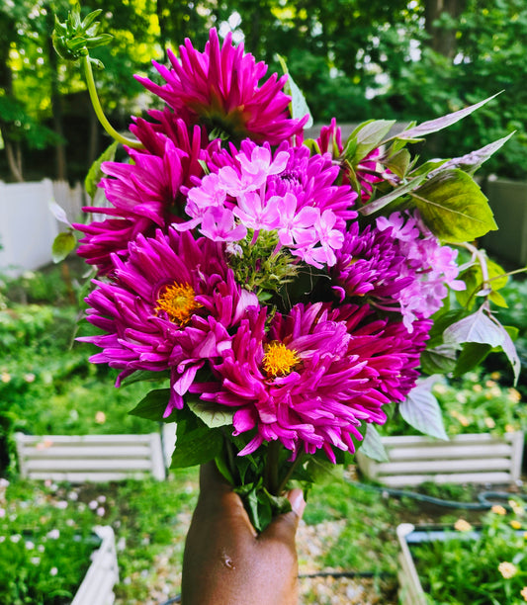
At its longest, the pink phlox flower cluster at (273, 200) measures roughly 0.104 m.
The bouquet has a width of 0.302 m.
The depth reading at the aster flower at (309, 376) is 0.396 m.
